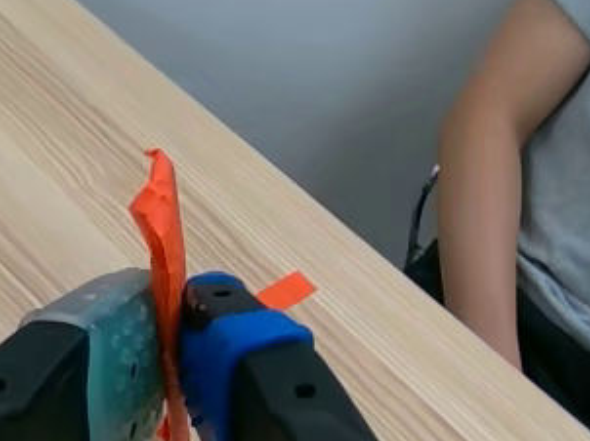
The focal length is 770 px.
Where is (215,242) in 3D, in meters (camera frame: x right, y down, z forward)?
(-0.053, 0.015, 0.509)

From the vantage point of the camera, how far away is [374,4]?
92.8 centimetres

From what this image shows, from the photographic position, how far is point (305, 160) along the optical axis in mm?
1081

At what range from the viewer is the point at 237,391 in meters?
0.101

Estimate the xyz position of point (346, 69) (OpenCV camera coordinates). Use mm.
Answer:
(64, -188, 986)

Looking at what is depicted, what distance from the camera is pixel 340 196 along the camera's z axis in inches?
44.34

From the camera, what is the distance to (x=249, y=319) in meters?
0.107

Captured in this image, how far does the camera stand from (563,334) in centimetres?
70.0

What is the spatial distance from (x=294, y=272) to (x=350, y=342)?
6.3cm

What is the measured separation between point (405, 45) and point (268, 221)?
1.653ft

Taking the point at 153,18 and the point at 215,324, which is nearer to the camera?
the point at 215,324

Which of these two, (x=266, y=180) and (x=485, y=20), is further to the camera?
(x=485, y=20)

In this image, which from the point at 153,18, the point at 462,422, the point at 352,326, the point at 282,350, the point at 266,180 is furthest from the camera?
the point at 153,18

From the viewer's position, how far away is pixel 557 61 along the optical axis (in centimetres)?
74.4

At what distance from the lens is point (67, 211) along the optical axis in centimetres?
49.5

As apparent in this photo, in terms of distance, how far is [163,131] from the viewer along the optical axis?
579 mm

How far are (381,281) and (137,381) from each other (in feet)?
1.359

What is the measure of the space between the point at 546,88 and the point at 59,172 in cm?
47.2

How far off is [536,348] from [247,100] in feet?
1.606

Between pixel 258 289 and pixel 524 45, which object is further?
pixel 524 45

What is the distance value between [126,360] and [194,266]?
0.381 m

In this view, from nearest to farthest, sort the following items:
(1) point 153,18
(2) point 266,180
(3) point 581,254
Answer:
(2) point 266,180 < (3) point 581,254 < (1) point 153,18

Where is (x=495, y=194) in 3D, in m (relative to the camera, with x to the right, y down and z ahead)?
(0.186, -0.023, 0.733)
